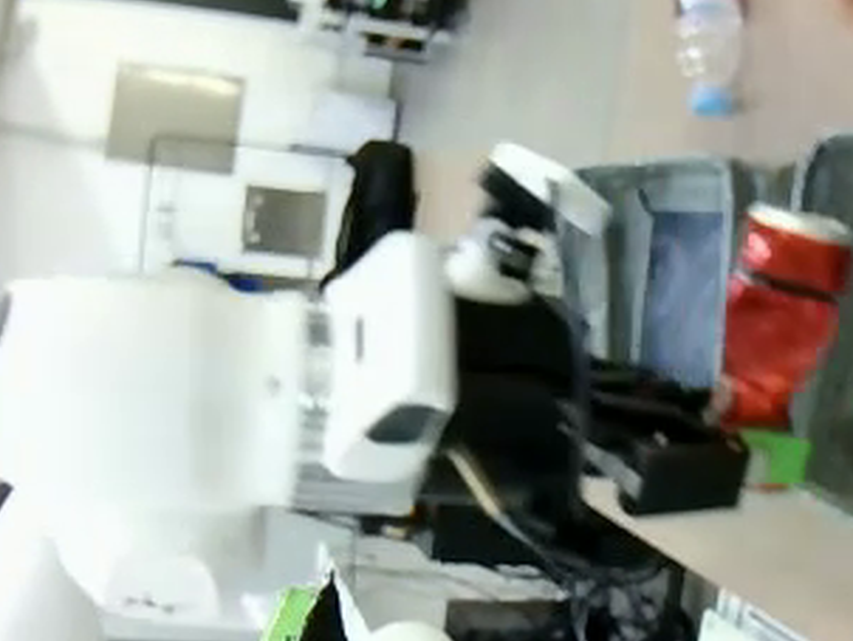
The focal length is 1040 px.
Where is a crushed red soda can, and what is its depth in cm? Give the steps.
Location: (792, 272)
Endpoints: (727, 308), (831, 336)
Apparent span = √((831 - 727)² + (336 - 308)²) = 108 px
True span ≈ 4.9 cm
Distance = focal length · true span / apparent span = 1040 · 4.9 / 108 = 47.2 cm
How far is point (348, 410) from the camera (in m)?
0.367
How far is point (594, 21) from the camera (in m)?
3.426
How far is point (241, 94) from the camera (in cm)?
531.9
